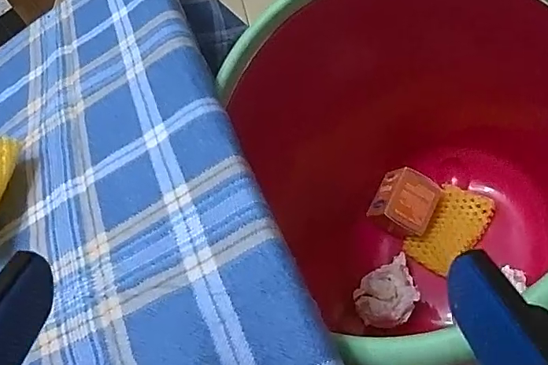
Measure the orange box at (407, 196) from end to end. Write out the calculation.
Real size ≈ 6.0 cm
Edge pixels: (390, 233), (419, 173)
Apparent size = √((419 − 390)² + (233 − 173)²) = 67 px
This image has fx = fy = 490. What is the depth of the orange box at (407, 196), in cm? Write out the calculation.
Depth = focal length × real size / apparent size = 490 × 6.0 / 67 = 43.9 cm
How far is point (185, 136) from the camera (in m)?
0.243
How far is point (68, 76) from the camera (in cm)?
33.5
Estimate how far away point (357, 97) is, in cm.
37.7
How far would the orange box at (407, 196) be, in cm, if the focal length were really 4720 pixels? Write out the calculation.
Depth = focal length × real size / apparent size = 4720 × 6.0 / 67 = 422.7 cm
